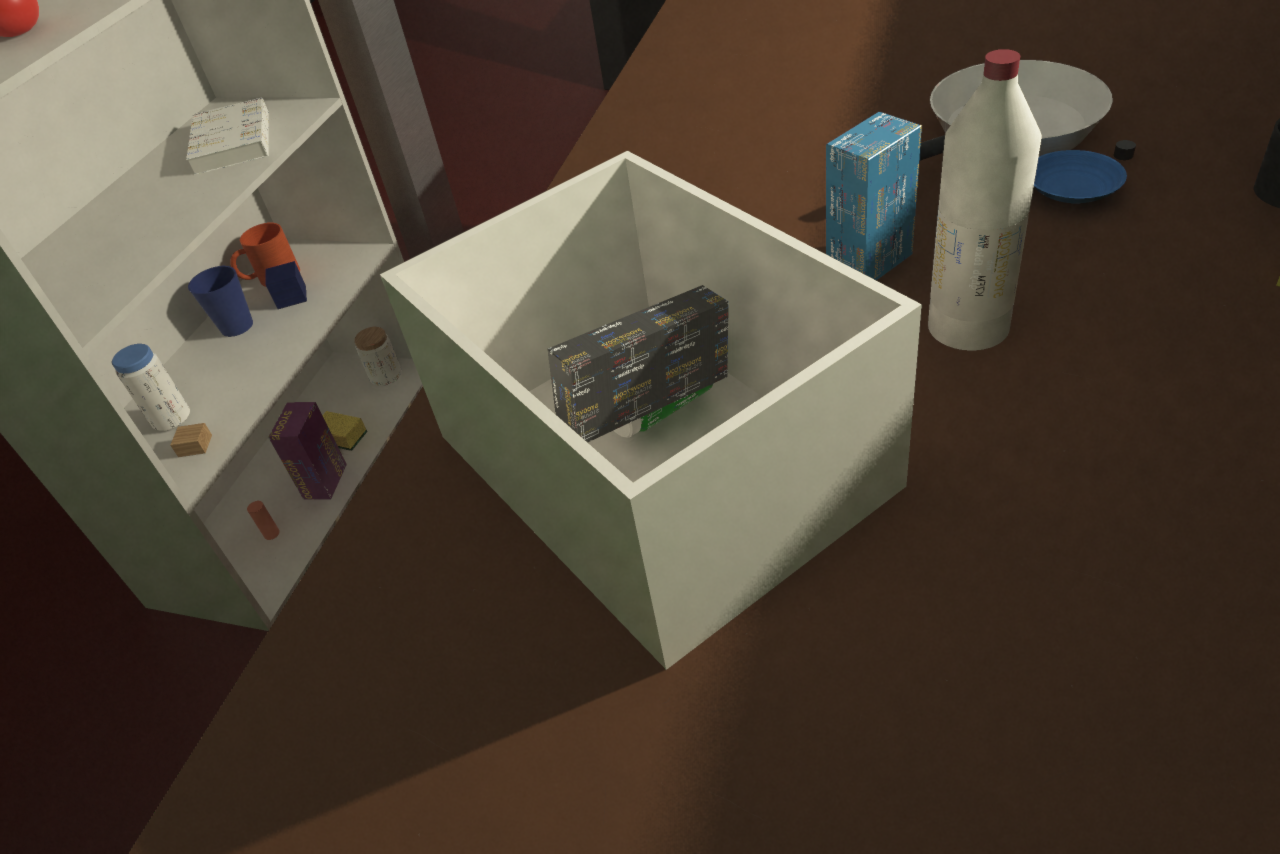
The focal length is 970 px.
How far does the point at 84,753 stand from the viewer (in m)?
1.599

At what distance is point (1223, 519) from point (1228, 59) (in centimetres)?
93.3

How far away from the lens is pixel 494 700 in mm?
827

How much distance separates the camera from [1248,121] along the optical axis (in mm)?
1316

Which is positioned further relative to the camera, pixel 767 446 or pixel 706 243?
pixel 706 243

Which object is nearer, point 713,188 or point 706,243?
point 706,243

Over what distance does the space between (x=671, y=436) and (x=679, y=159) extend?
593 millimetres

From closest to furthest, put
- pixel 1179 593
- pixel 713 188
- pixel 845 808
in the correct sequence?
pixel 845 808 < pixel 1179 593 < pixel 713 188

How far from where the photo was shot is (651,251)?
1.083 meters

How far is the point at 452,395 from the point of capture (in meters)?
0.940

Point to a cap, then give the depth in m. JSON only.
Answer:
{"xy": [1124, 150], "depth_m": 1.279}

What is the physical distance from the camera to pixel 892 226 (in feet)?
3.742

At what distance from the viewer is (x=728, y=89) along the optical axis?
1.594 meters

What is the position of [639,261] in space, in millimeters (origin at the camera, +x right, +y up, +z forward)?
(-1, 190, 1112)

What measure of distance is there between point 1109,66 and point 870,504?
0.982 metres

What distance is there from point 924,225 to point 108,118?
4.392ft

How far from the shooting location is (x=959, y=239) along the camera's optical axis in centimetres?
97.6

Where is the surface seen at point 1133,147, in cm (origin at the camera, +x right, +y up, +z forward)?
(65.3, 37.0, 127.8)
